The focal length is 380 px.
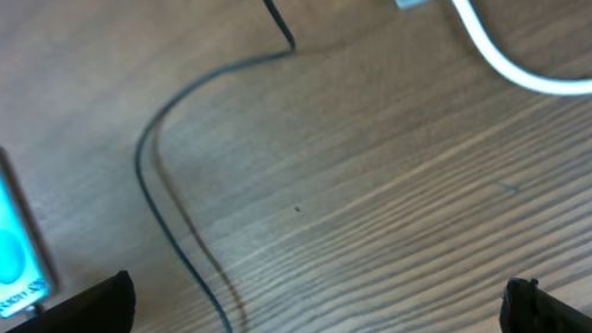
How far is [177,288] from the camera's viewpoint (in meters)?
0.312

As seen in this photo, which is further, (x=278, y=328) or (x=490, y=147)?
(x=278, y=328)

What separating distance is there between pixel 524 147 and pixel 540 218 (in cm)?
4.5

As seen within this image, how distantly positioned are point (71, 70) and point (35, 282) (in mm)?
188

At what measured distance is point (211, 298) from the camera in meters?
0.301

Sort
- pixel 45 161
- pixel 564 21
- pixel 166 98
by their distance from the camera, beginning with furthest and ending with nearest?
1. pixel 45 161
2. pixel 166 98
3. pixel 564 21

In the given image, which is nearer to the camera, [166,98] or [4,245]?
[166,98]

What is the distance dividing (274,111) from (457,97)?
0.125 meters

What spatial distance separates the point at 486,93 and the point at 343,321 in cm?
18.2

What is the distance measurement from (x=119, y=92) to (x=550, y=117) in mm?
317

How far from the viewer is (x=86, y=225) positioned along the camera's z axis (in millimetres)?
337

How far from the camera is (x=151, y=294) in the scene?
32.0 cm

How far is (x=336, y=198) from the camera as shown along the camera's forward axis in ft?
0.875

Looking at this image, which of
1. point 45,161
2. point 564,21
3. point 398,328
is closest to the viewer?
point 564,21

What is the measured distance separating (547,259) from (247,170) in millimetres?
207

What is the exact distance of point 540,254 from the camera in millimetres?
227

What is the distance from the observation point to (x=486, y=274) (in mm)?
238

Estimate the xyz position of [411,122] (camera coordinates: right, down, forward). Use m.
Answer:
(0.077, -0.029, 0.248)

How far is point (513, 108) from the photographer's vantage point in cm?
22.8

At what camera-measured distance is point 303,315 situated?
0.279 meters

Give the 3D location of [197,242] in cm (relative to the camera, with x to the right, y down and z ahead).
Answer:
(-7.6, 5.9, 30.4)

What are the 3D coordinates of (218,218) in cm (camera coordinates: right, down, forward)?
(-5.9, 3.9, 29.7)

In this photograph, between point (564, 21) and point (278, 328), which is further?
point (278, 328)
